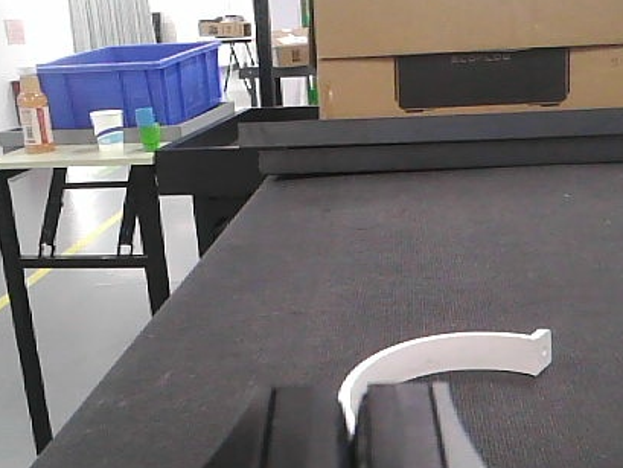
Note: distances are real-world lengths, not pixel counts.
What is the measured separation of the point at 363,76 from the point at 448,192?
24.3cm

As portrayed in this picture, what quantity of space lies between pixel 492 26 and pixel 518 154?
0.602 feet

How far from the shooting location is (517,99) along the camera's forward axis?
1.07 m

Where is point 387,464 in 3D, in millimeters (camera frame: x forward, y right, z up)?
(91, 9, -27)

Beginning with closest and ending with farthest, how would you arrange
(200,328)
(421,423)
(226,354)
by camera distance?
(421,423) < (226,354) < (200,328)

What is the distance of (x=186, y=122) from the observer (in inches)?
71.01

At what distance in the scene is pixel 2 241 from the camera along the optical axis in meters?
1.74

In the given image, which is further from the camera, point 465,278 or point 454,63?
point 454,63

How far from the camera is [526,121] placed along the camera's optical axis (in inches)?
41.42

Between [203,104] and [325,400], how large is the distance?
1.90 metres

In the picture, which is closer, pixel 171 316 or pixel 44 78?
pixel 171 316

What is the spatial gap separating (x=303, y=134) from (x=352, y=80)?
10.7 cm

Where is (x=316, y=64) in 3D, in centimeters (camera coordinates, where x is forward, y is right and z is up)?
(112.9, 0.6, 25.4)

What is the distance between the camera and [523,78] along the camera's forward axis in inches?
41.85

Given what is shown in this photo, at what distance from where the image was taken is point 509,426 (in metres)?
0.43

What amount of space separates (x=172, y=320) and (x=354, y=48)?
587 mm

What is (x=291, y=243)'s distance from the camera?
0.81 m

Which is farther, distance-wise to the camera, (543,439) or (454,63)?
(454,63)

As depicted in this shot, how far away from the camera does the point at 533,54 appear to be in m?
1.05

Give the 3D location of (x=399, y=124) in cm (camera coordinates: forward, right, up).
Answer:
(107.7, 12.6, 15.8)

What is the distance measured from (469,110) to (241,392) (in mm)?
699

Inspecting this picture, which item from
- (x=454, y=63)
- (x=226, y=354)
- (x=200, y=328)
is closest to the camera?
(x=226, y=354)

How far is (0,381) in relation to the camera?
229.6cm
